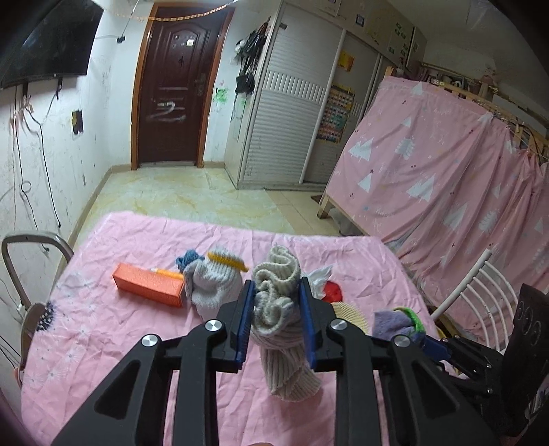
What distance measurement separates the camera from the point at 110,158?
1.749 m

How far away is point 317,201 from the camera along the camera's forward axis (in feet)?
7.502

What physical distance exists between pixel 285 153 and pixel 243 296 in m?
2.133

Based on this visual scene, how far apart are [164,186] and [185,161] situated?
588mm

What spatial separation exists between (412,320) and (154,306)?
256 mm

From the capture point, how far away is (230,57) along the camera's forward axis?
1627 mm

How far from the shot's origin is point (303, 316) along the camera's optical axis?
0.300 ft

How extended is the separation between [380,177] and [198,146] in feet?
6.455

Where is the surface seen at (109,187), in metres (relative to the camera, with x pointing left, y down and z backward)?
(1.688, -0.476, -1.609)

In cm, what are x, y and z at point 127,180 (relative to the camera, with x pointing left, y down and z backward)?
(156.0, -55.9, -177.1)

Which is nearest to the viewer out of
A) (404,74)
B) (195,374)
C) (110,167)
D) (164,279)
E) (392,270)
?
(195,374)

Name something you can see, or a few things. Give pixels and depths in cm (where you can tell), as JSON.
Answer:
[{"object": "yellow cuff", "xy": [227, 260], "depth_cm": 20.4}, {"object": "orange box", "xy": [149, 288], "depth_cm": 19.5}, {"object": "beige ribbed sock", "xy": [275, 309], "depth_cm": 9.8}, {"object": "pink-covered table", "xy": [120, 343], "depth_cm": 14.9}, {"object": "white chair", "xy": [474, 292]}]

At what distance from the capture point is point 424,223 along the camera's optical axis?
44.76 inches

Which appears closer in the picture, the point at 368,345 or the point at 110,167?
the point at 368,345

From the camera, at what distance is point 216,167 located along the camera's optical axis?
2427 mm

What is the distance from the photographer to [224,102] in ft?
6.445

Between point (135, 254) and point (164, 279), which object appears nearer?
point (164, 279)

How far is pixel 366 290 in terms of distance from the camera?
300 mm
